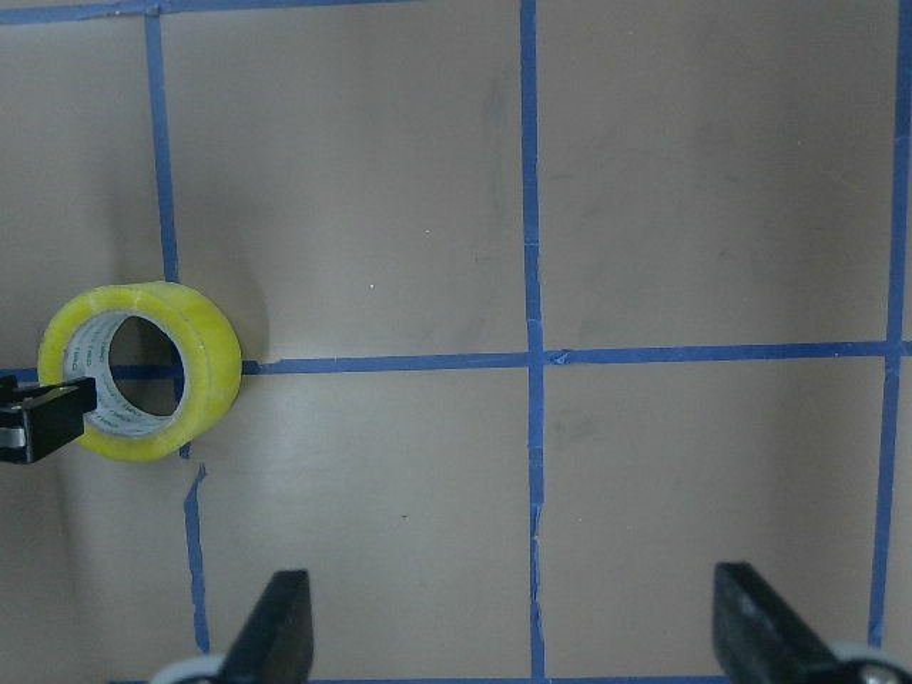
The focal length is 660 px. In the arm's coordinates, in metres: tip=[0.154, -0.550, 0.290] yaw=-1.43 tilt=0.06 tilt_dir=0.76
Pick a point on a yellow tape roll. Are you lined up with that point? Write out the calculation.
Yellow tape roll: pixel (124, 433)
Where the gripper would land: (492, 397)
Error right in the picture ~ -0.236 m
Error up in the picture ~ -0.012 m
Picture right, in the arm's axes = (cos(yaw), sin(yaw)) = (cos(-1.43), sin(-1.43)) = (0.140, -0.990)
Picture up, in the arm's axes = (-sin(yaw), cos(yaw)) = (0.990, 0.140)
Move = error right * picture right + error up * picture up = -0.236 * (0.140, -0.990) + (-0.012) * (0.990, 0.140) = (-0.045, 0.232) m
Goal = tip + move = (0.154, -0.550) + (-0.045, 0.232) = (0.109, -0.318) m
Length of the move = sqrt((-0.045)**2 + 0.232**2) = 0.236 m
Lined up (within 0.02 m)? 0.236 >= 0.02, so no
